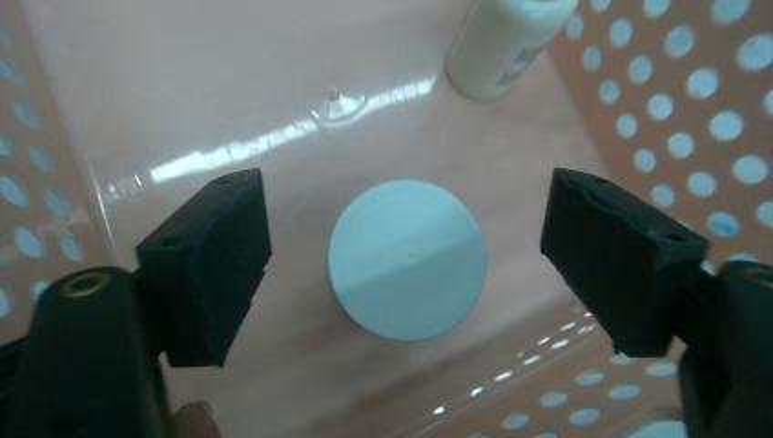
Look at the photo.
how wide the small white round jar is? Reply in plain English.
That'd be about 4.0 centimeters.
which of the small white round jar and the little white dropper bottle does the camera see from farther away
Reply in plain English.
The little white dropper bottle lies farther out.
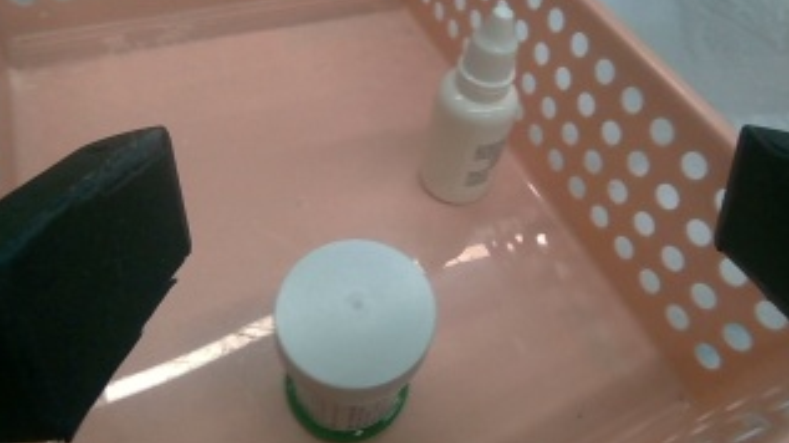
how wide the white-capped jar is? Reply in plain English.
That'd be about 3.8 centimeters.
which of the pink basket and the white-capped jar does the camera see from farther away
Reply in plain English.
The pink basket lies farther out.
